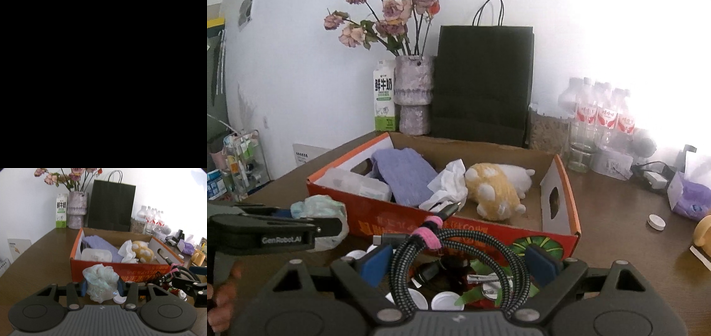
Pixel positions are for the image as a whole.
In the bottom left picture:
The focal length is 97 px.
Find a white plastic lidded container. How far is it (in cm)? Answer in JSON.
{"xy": [96, 256], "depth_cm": 20.0}
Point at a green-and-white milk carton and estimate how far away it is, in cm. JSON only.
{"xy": [61, 210], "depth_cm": 53.2}
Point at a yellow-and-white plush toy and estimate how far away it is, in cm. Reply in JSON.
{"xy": [143, 250], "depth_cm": 30.9}
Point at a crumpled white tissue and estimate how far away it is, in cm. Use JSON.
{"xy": [127, 250], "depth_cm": 31.0}
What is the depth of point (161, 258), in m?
0.331
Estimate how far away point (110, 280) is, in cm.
12.8
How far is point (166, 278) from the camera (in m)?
0.150
